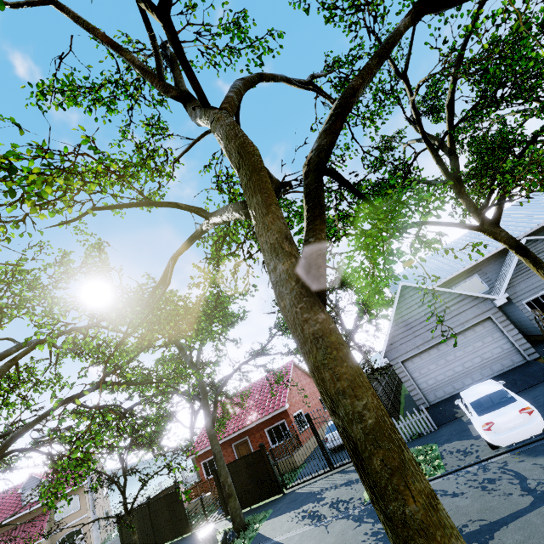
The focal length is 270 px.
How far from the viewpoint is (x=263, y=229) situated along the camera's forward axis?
3.06 metres

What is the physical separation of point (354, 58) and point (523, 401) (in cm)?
1225

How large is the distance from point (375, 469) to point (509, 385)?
14.5 meters

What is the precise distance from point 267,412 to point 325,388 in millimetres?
21370

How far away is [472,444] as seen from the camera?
961cm

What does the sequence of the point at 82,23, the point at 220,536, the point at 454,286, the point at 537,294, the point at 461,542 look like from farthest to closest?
1. the point at 454,286
2. the point at 537,294
3. the point at 220,536
4. the point at 82,23
5. the point at 461,542

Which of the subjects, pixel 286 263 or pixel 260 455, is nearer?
pixel 286 263

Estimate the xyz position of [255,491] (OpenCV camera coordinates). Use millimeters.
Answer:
(-936, 12414, 15367)

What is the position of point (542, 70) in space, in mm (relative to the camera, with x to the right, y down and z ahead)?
(8732, -6484, 8773)

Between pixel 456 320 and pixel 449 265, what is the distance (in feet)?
33.7

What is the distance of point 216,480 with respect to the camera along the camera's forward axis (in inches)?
648

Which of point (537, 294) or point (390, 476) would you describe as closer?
point (390, 476)

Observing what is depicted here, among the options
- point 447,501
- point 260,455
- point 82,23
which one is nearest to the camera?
point 82,23

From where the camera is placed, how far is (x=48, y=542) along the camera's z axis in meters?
26.7

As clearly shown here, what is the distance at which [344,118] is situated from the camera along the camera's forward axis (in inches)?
135

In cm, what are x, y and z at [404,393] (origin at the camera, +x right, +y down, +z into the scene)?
(1173, 1083, 2414)

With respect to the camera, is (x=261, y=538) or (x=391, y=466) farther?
(x=261, y=538)

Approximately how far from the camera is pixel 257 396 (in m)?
24.6

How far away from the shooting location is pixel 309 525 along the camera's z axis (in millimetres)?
10172

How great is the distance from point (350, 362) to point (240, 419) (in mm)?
23933

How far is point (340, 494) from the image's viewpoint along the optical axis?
11180 millimetres

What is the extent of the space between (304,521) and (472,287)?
1967cm

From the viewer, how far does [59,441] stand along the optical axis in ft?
36.0
